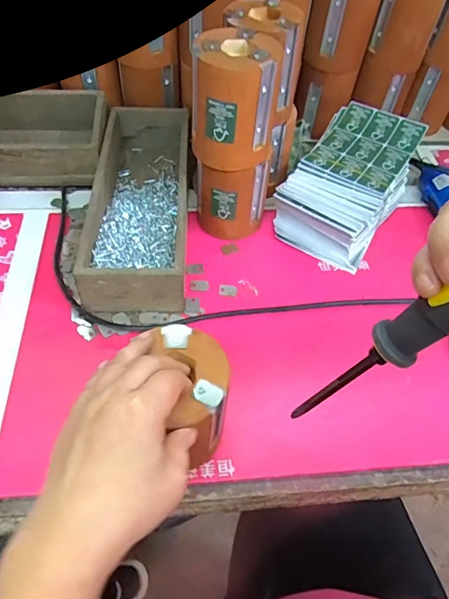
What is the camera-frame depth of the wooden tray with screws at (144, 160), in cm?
51.1
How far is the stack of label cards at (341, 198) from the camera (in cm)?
53.7
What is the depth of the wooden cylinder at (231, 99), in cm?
41.6
